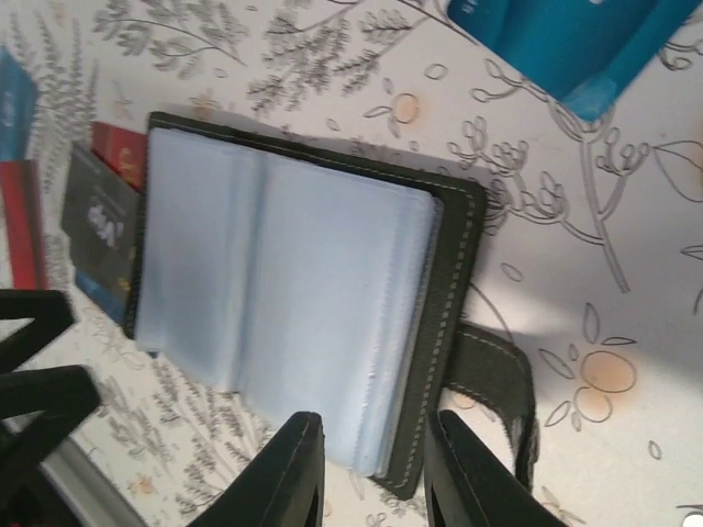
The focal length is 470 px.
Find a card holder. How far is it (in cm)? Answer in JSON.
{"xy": [322, 269], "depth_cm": 15.4}
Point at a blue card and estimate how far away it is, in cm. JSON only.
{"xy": [14, 88], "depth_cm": 28.4}
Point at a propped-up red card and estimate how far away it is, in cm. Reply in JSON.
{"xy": [18, 175], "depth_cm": 29.4}
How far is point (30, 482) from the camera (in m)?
0.326
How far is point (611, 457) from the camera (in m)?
0.123
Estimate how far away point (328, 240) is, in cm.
15.1
